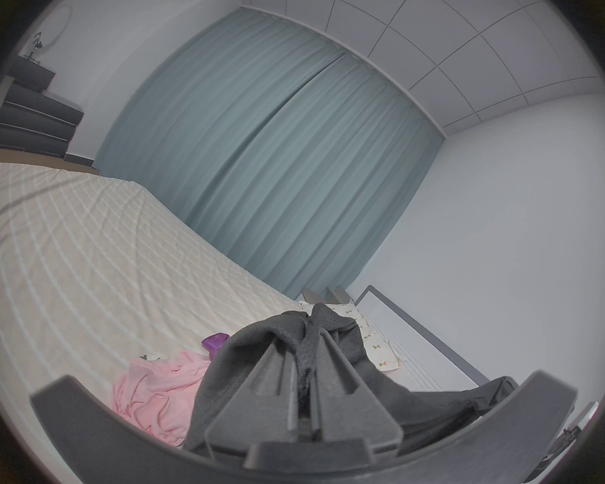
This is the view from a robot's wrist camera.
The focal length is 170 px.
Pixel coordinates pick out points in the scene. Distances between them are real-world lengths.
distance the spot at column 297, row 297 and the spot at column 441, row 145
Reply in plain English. I'd say 2.49 m.
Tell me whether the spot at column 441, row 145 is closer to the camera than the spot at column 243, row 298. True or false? False
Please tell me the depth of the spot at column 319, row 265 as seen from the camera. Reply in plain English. Around 1.62 m.
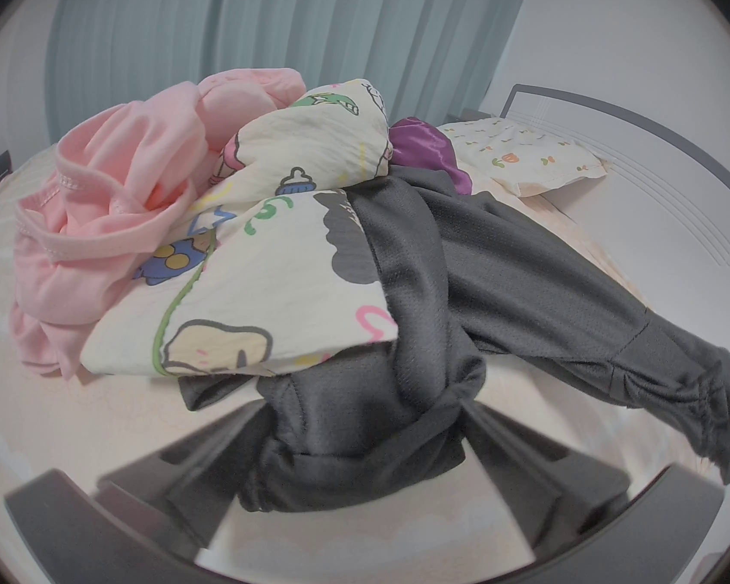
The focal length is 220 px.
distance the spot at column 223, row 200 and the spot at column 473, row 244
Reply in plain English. I'd say 0.13 m.
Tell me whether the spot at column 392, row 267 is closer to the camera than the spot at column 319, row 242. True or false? False
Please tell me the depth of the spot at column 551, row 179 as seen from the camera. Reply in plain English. Around 0.45 m.
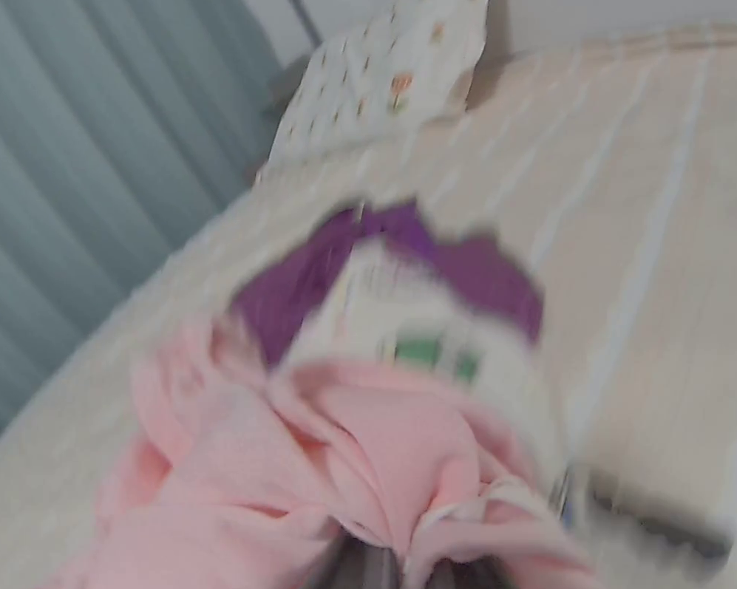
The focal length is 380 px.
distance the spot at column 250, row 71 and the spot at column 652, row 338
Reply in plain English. I'd say 1.58 m.
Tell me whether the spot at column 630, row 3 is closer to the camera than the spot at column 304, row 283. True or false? False
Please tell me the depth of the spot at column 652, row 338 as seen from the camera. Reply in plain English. Around 0.17 m.
